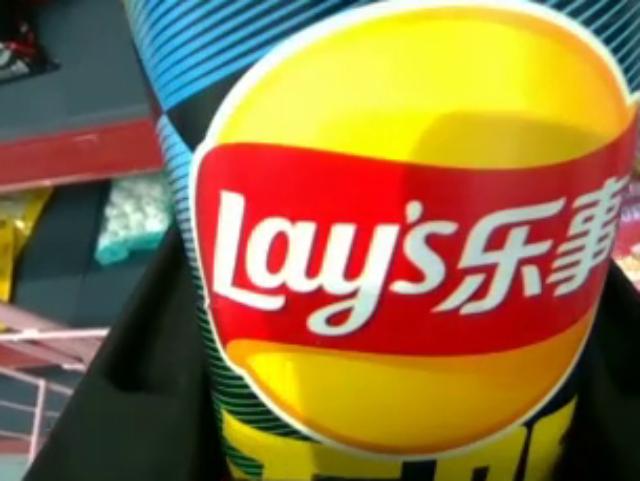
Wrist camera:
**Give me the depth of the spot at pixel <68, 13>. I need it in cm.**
54.9 cm.

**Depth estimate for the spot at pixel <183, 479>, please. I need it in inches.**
2.6 in.

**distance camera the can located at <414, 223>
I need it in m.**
0.052 m.

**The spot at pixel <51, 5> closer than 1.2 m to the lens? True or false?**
True.

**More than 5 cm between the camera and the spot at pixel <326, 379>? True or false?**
True.

